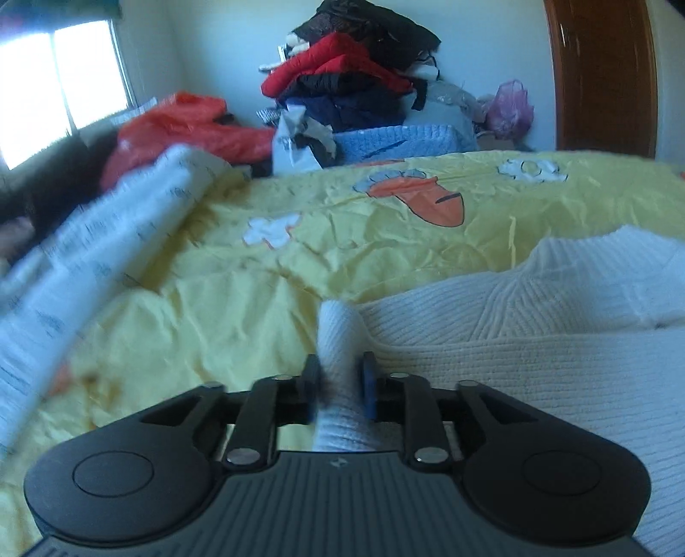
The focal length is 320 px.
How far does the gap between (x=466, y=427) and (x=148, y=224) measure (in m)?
0.34

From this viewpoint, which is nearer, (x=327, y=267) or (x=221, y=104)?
(x=327, y=267)

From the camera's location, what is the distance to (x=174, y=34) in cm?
167.8

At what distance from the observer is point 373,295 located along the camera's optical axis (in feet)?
0.68

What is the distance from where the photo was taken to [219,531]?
3.8cm

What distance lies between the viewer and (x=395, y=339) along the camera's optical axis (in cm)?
16.4

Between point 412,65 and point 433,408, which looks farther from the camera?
point 412,65

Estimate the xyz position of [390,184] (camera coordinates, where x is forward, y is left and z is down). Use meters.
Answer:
(0.355, -0.061, -0.116)

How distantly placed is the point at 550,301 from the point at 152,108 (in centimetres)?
81.9

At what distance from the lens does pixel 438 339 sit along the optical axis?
157 mm

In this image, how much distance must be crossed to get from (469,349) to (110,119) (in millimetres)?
2276

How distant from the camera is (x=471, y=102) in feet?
4.49

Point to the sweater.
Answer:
[514,334]

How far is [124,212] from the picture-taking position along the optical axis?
0.32 meters

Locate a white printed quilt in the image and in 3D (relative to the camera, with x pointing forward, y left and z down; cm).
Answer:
[107,240], at (26.6, 24.0, -4.5)

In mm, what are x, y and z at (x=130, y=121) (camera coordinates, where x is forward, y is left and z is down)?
(587, 515, -402)

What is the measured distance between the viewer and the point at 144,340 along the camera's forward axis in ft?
0.68

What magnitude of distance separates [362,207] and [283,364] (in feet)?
0.59

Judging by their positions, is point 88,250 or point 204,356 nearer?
point 204,356
